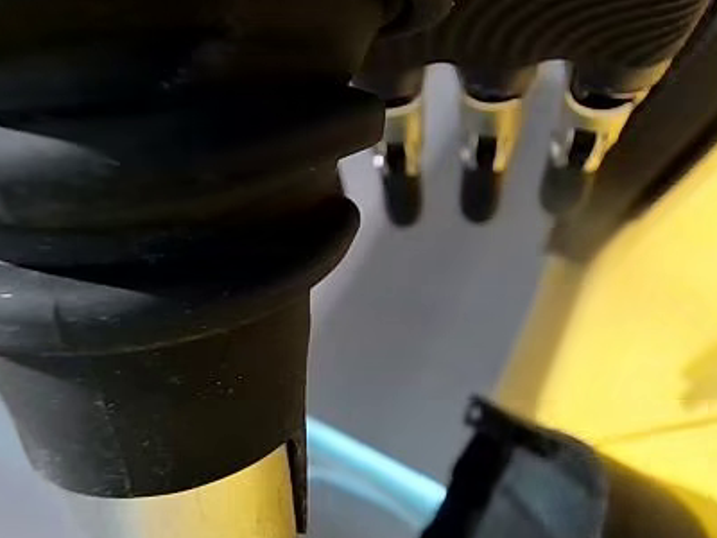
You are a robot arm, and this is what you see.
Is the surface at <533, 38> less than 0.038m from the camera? no
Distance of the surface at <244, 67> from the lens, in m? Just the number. 0.055
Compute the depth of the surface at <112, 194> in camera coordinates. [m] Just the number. 0.056
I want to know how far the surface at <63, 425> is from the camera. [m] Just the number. 0.078
